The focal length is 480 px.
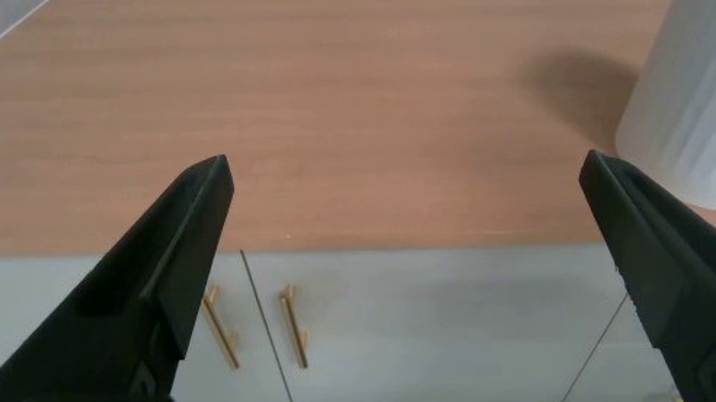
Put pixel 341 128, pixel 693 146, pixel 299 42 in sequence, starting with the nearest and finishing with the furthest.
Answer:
pixel 693 146 → pixel 341 128 → pixel 299 42

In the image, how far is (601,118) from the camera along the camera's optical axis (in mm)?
523

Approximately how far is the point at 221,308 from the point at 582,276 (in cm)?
36.8

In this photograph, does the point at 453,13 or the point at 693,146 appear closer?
the point at 693,146

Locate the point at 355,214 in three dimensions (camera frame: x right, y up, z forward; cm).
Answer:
(-0.2, -1.2, 44.1)

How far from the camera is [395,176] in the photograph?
473 mm

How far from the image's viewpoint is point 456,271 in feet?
1.463

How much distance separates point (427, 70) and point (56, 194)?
44.1 cm

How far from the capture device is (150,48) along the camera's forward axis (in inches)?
26.87

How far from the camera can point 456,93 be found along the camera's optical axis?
22.33 inches

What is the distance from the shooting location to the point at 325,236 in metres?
0.424

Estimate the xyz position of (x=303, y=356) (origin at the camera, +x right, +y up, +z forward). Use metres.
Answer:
(-0.065, -0.184, 0.576)

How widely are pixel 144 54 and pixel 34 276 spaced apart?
0.351m

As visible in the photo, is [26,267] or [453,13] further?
[453,13]

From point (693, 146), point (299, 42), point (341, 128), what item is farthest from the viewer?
point (299, 42)

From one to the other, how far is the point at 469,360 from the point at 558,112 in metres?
0.335

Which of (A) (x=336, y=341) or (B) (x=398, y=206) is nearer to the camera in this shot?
(B) (x=398, y=206)

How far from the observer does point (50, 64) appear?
66.6 centimetres

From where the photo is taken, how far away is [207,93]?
1.945 feet

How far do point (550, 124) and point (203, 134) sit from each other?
1.271 feet

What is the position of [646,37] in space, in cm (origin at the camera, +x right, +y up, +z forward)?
(41.2, 23.4, 65.4)

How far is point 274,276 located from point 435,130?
0.759 feet

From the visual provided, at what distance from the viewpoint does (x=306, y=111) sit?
55.8 cm
